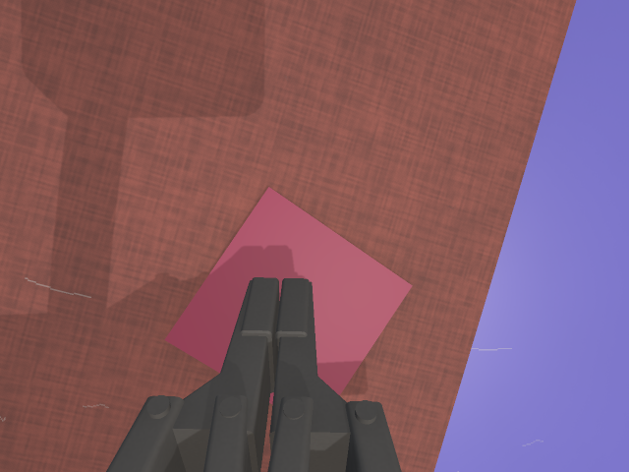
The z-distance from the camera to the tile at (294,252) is 148mm.
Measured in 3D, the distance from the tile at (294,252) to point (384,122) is 60mm.
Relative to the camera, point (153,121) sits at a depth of 141mm.
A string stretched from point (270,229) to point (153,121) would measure 56mm.
